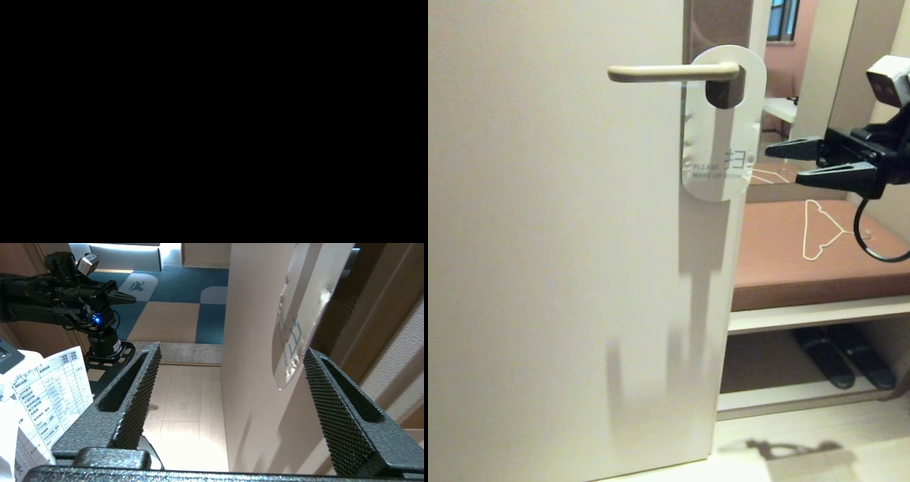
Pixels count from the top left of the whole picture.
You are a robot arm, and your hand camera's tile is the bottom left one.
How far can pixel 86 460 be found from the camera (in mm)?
58

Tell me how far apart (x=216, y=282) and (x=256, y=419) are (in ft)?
7.989

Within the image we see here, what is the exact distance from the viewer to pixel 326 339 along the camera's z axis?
0.178 meters

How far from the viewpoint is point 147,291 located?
242.0 cm

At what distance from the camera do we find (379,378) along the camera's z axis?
14.3 centimetres

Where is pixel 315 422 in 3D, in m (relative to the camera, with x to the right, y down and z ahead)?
(0.112, 0.064, 0.233)

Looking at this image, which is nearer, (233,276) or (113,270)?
(233,276)

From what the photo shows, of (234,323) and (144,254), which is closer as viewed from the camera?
(234,323)

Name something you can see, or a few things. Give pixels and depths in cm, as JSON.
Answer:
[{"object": "sign", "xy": [298, 320], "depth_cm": 14.7}]

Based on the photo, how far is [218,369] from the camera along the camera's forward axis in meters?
1.424

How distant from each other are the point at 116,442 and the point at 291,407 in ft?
0.882

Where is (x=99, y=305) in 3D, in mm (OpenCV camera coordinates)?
(-291, -148, 549)

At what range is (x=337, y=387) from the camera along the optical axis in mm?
92

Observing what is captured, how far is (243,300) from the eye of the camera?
637mm

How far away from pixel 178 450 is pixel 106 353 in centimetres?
58.6

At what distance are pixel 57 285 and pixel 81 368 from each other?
10.73 inches

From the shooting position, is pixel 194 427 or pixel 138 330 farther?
pixel 138 330

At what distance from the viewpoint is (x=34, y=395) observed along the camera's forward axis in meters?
0.361
